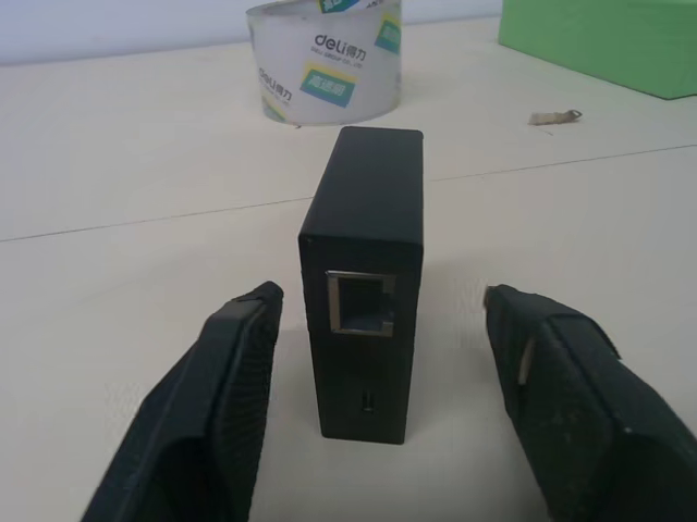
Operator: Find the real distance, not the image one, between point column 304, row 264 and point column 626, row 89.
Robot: 12.7 inches
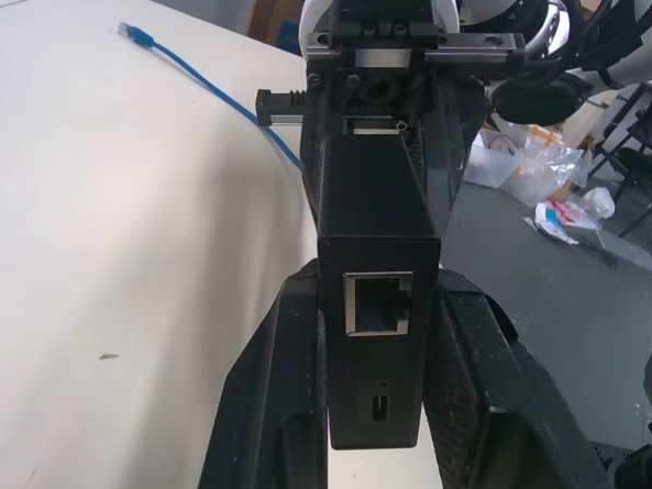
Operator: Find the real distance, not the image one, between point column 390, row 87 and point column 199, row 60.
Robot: 15.8 inches
